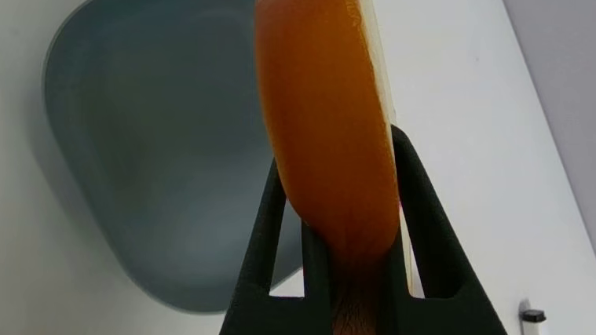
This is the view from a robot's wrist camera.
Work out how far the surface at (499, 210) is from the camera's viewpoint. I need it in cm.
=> roughly 34.9 cm
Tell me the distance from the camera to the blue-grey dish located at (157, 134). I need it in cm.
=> roughly 21.0 cm
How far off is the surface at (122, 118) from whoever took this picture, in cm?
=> roughly 20.0 cm
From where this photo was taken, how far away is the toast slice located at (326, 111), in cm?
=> roughly 8.0 cm
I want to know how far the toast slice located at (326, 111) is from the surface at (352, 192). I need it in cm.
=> roughly 1.4 cm
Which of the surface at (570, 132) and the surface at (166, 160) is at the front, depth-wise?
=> the surface at (166, 160)
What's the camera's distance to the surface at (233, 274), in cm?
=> roughly 21.9 cm
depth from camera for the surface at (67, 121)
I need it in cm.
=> roughly 18.3 cm
